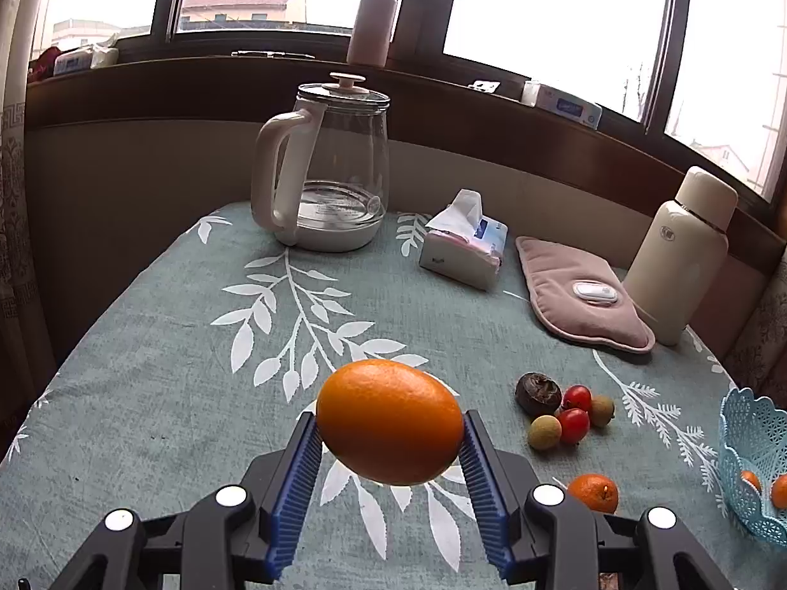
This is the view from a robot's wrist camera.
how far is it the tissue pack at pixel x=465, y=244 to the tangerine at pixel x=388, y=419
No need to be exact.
around 37 cm
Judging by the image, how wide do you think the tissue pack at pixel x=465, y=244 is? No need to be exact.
around 10 cm
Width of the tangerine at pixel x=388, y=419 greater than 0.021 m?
yep
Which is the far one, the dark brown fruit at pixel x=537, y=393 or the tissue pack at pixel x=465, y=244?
the tissue pack
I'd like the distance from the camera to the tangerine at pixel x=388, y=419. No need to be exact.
around 10 cm
